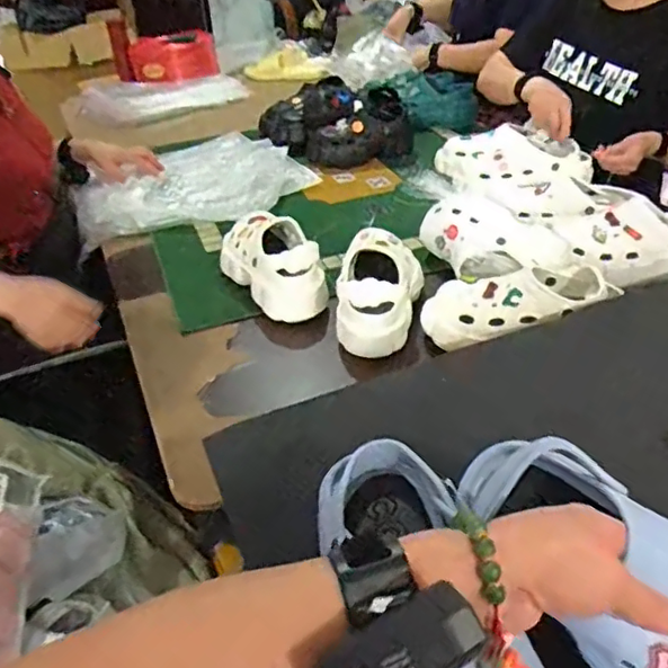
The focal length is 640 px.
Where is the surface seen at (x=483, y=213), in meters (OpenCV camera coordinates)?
(0.231, -0.186, 0.980)

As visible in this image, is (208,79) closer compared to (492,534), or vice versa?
(492,534)

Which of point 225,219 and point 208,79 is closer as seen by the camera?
point 225,219

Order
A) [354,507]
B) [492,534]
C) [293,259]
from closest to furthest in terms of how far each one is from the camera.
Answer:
[492,534], [354,507], [293,259]

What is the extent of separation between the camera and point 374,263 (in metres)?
0.949

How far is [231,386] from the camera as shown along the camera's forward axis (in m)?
0.866

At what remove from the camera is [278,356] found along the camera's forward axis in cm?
91.8

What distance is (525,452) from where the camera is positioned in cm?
43.1

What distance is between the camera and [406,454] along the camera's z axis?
0.495m

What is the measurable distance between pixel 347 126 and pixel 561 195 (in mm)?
543

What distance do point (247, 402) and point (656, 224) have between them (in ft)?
2.166

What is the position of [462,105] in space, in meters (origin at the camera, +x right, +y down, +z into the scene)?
(0.319, -0.569, 1.567)

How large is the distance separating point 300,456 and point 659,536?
0.404 metres

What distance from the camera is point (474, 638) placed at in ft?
0.880

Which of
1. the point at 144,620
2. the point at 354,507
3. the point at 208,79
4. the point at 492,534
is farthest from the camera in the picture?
the point at 208,79

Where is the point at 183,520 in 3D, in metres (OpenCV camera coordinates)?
(-0.208, 0.257, 0.884)

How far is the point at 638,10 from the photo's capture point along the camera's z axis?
1.236 metres

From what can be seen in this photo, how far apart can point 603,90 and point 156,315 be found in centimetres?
98.5

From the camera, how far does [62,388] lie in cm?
136.1

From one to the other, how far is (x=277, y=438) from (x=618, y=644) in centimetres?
40.2

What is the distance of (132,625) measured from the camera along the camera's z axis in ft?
0.965

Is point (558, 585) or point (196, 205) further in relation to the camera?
point (196, 205)

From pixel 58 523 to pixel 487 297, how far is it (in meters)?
0.612
